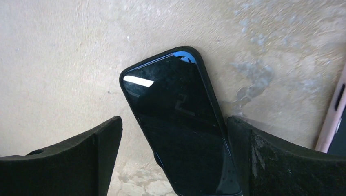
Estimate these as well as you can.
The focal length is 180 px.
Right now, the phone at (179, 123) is 7 millimeters from the gripper tips.
